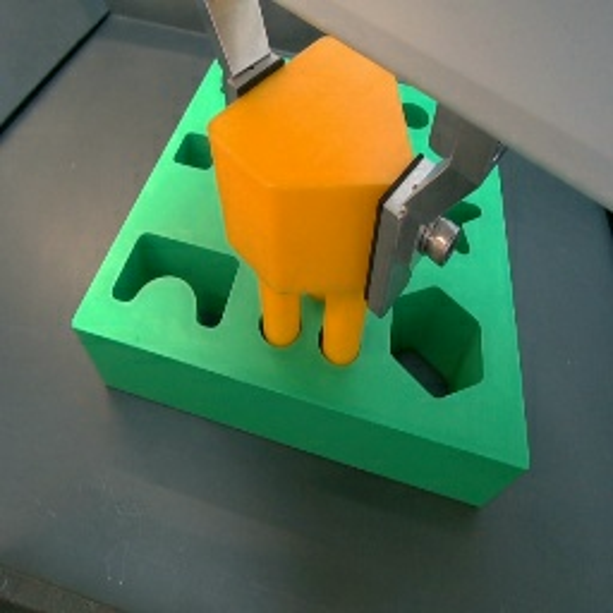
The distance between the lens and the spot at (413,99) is 12 inches.
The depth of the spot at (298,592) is 7 inches.
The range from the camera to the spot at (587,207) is 13 inches.
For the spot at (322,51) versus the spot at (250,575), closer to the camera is the spot at (322,51).
